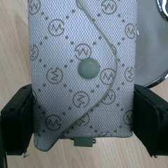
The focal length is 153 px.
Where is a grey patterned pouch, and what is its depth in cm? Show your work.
Pixel: (80, 66)
Endpoints: (31, 75), (133, 75)
Span in pixels = 133 - 31 = 102 px
Real span: about 5.5 cm
Depth = focal length * real span / span in pixels = 153 * 5.5 / 102 = 8.2 cm
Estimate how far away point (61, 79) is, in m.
0.080
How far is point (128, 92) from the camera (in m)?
0.084
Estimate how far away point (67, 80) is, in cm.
8.0
